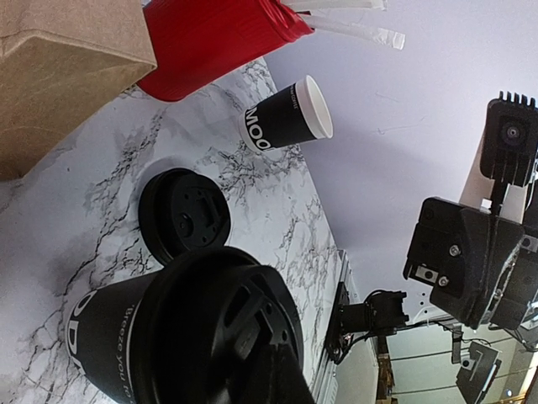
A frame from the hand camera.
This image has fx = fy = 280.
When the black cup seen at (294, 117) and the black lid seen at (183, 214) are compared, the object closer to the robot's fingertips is the black lid.
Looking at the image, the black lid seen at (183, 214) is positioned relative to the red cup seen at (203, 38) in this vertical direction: down.
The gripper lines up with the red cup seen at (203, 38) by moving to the left.
